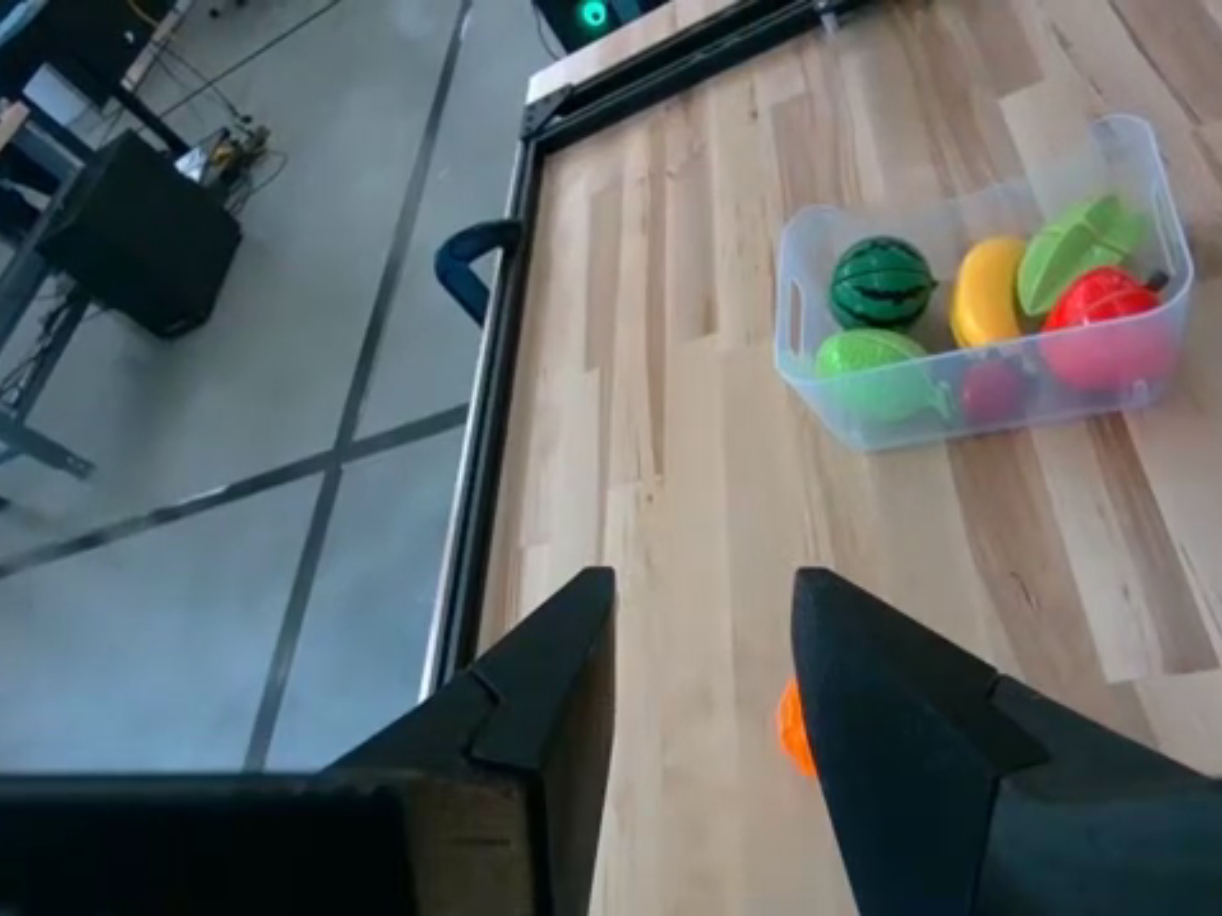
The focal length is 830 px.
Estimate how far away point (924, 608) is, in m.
0.425
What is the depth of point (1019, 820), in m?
0.056
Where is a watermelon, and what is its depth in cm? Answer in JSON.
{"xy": [883, 284], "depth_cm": 48.5}
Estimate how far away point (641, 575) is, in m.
0.525
